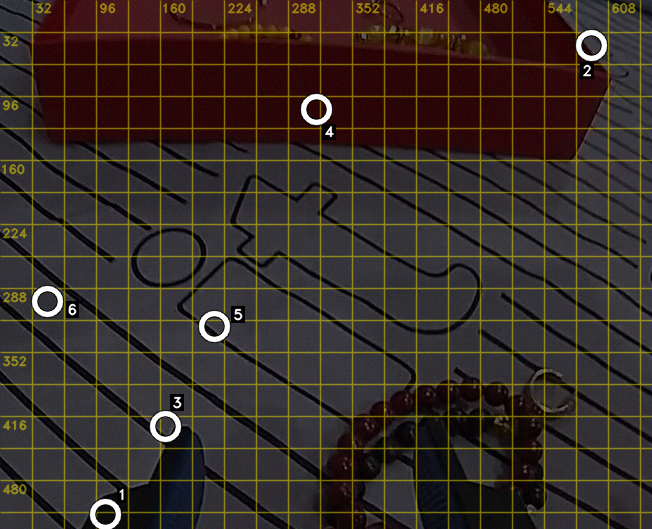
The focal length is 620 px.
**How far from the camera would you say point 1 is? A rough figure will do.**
The depth of point 1 is 9 centimeters.

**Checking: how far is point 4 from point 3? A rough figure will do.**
The actual distance between point 4 and point 3 is close to 14 centimeters.

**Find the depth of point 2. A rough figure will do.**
Along the camera's viewing axis, point 2 is 38 centimeters out.

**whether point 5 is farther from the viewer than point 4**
no

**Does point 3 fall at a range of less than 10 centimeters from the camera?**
no

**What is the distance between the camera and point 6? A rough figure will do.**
As far as I can tell, point 6 is 19 centimeters from the camera.

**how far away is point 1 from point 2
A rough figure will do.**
Point 2 and point 1 are 41 centimeters apart.

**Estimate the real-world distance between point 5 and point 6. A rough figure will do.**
Point 5 and point 6 sit about 6 centimeters from each other.

